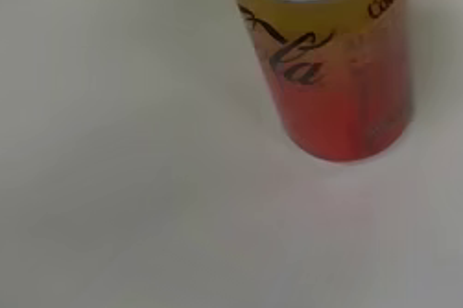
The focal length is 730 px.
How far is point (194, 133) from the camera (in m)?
0.368
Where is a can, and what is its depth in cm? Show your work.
Position in the image: (327, 28)
Edge pixels: (246, 26), (407, 23)
Apparent size = √((407 − 246)² + (26 − 23)²) = 161 px
Physical size ≈ 5.9 cm
Depth = focal length × physical size / apparent size = 730 × 5.9 / 161 = 26.8 cm
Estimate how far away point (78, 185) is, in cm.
36.7
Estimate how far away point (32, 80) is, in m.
0.414
